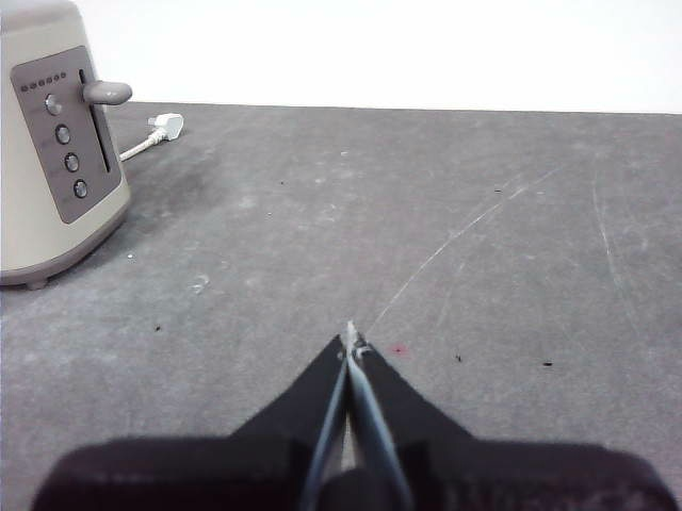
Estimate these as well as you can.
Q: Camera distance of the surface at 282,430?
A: 8.1 cm
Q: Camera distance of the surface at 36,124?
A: 31.7 cm
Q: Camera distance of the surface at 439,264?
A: 38.2 cm
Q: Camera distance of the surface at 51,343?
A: 31.1 cm
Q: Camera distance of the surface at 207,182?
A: 52.0 cm
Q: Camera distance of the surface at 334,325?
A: 32.3 cm
